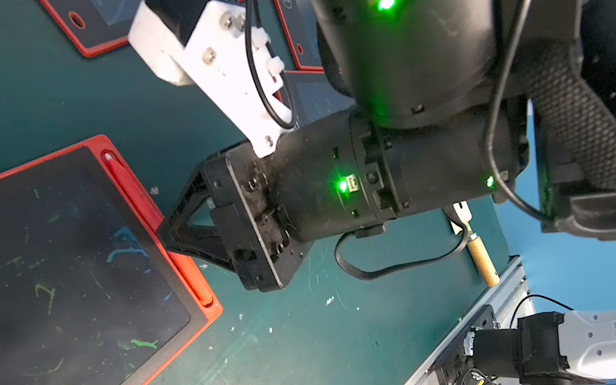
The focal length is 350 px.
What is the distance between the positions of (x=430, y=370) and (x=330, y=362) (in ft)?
0.570

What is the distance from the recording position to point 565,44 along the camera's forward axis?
113 mm

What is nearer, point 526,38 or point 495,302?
point 526,38

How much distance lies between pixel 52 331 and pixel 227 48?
6.89 inches

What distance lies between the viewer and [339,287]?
344 mm

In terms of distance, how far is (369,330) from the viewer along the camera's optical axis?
0.358 meters

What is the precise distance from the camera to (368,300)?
1.210 feet

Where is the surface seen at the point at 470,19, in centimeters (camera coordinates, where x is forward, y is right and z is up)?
(10.8, 4.7, 4.6)

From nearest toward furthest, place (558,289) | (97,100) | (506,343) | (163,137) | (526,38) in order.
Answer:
(526,38) → (97,100) → (163,137) → (506,343) → (558,289)

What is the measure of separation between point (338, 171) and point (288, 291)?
0.172 metres

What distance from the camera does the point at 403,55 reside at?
0.373ft

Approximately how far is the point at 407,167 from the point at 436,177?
0.012m

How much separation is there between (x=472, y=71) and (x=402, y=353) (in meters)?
0.345

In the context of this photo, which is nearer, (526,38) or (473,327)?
(526,38)

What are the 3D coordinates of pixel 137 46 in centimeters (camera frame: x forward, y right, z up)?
(17.5, -8.2, 6.4)

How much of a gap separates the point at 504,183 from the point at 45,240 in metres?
0.240

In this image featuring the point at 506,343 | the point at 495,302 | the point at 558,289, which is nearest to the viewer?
the point at 506,343

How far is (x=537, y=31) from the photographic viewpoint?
113 mm

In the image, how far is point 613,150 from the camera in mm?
118

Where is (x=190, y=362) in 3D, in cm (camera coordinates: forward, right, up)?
(23.1, -8.4, -11.4)

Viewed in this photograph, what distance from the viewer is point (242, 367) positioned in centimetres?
25.5

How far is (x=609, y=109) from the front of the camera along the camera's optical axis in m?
0.126

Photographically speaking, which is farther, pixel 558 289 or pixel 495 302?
pixel 558 289
